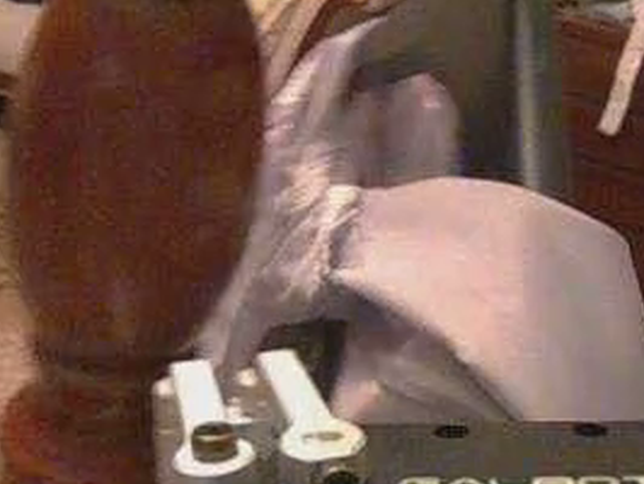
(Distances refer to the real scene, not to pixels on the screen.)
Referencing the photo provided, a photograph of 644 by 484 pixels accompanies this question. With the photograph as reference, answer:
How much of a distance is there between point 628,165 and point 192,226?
2.707 meters

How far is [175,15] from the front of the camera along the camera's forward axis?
0.286m

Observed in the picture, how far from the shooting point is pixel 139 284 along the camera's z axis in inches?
12.25

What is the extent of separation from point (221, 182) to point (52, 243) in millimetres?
54

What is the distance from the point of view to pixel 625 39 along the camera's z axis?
105.83 inches

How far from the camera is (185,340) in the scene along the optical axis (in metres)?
0.331

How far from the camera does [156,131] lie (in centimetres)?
29.4

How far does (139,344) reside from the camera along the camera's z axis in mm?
323

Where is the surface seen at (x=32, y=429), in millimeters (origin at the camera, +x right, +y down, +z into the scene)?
(-96, 62, 348)

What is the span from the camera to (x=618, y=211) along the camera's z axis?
2.866m

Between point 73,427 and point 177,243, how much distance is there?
77 millimetres

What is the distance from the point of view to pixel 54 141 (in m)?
0.299

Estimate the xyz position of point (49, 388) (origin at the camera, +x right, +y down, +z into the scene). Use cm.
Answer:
(-8.9, 4.7, 33.8)

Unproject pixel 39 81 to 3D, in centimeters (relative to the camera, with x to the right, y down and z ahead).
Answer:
(-8.5, -5.0, 29.9)

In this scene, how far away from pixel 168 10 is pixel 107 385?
0.127 m

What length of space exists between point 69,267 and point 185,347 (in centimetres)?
4.9

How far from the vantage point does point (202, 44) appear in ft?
0.956
